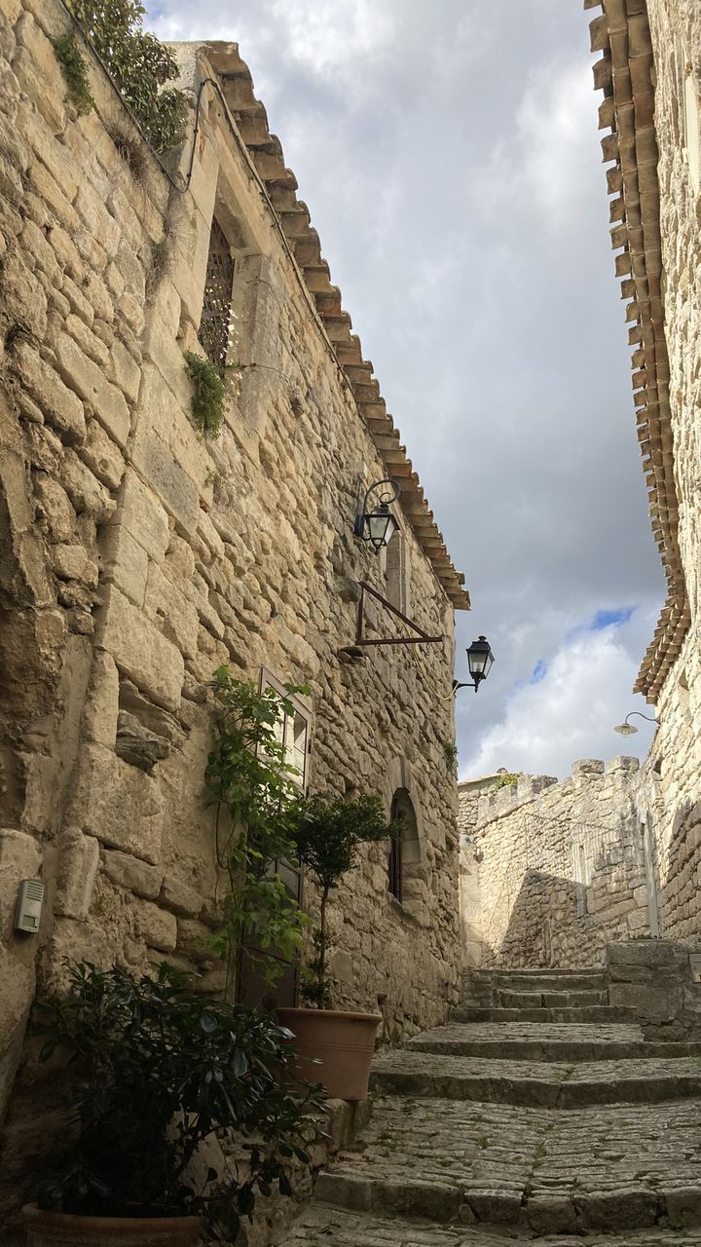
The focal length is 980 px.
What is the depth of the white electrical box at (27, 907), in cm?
313.5
